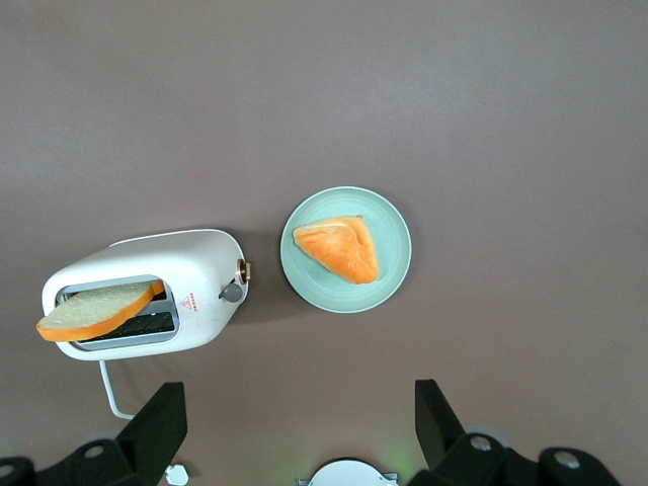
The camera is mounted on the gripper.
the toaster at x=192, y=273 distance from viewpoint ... 46.8 cm.
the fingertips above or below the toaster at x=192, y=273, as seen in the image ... Below.
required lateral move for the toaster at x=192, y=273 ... Left.
